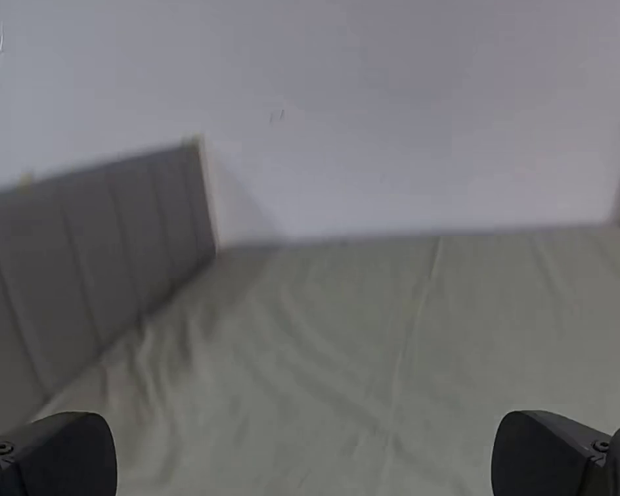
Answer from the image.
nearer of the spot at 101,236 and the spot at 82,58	the spot at 101,236
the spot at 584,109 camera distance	36.1 inches
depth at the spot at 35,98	47.7 inches
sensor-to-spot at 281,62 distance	41.1 inches
